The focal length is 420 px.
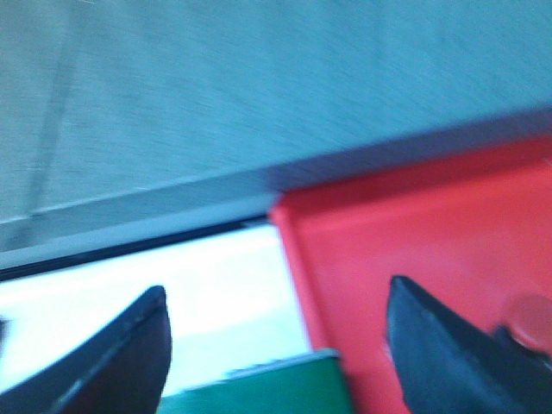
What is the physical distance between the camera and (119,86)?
48.7 centimetres

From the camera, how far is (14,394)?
0.222 ft

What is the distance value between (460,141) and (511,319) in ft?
0.583

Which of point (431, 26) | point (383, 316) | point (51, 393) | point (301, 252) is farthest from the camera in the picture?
point (431, 26)

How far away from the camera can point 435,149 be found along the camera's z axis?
40.1 centimetres

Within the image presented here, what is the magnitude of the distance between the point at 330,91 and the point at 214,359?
0.918 ft

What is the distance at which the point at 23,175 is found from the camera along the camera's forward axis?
40.5cm

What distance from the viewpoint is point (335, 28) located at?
1.685ft

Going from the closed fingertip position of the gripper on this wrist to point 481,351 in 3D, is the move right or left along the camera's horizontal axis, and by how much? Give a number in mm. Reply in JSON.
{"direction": "right", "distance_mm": 34}

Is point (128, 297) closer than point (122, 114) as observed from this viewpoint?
Yes

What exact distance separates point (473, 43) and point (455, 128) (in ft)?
0.442

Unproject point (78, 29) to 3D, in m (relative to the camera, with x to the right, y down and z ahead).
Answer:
(-0.267, -0.230, 0.588)

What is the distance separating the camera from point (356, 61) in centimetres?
46.5

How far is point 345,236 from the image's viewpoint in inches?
16.91

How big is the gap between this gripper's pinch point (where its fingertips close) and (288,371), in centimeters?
18.7

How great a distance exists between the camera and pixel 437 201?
442 mm

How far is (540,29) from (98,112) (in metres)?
0.483

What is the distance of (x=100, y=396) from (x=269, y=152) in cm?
32.5

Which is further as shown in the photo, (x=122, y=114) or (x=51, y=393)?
(x=122, y=114)

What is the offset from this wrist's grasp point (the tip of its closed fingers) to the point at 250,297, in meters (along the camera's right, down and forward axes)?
(-0.024, 0.062, 0.285)

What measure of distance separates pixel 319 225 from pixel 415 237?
0.095 meters

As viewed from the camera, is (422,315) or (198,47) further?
(198,47)

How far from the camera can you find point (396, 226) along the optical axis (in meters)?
0.430

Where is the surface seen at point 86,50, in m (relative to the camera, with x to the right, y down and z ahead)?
(-0.239, -0.188, 0.548)

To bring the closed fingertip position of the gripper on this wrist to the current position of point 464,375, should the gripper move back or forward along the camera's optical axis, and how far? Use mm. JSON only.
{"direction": "back", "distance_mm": 43}

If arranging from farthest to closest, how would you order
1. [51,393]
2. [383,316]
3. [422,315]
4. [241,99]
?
[241,99] > [383,316] > [422,315] > [51,393]

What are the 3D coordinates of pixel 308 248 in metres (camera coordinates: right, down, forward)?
(0.035, 0.052, 0.424)
